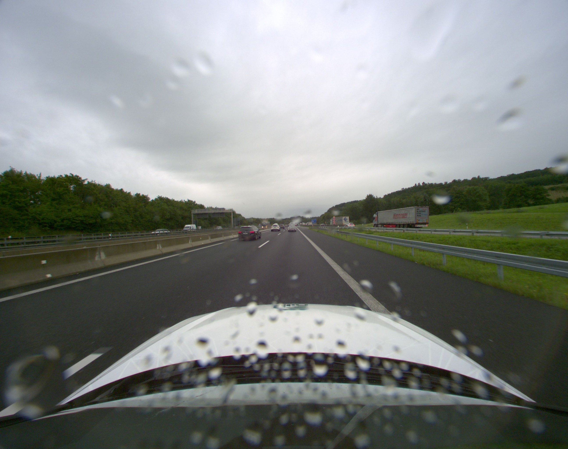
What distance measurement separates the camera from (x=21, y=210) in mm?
36664

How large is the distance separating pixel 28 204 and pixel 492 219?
80551mm

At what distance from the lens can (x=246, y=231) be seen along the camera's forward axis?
20.3 metres

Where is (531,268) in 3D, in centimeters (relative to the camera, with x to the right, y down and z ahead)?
(531, 98, 463)

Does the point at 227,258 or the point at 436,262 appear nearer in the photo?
the point at 436,262

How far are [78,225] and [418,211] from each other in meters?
65.4

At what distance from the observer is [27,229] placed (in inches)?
1413

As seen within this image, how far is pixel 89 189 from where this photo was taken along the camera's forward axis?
48924 millimetres

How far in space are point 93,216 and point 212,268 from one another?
2106 inches

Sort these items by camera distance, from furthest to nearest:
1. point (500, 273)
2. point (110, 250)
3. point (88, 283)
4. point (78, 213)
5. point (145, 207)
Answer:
point (145, 207)
point (78, 213)
point (110, 250)
point (88, 283)
point (500, 273)

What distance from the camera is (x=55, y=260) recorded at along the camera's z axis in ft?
21.7

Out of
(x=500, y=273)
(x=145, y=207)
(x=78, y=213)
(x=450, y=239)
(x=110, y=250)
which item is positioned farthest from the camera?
(x=145, y=207)

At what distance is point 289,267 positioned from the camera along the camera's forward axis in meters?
7.58

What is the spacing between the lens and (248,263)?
8.55 metres

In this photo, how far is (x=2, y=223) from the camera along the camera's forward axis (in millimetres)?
32935

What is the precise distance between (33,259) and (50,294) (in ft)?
7.15

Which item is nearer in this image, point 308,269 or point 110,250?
point 308,269

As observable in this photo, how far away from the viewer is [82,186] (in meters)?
50.0

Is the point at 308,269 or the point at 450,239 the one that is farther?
the point at 450,239

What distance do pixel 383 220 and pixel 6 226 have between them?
68.0 m

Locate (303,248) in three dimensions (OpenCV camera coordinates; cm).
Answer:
(97, 157, 1355)

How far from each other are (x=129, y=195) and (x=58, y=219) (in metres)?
25.9

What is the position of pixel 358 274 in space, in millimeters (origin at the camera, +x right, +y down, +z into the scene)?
(2077, 1501, 6279)
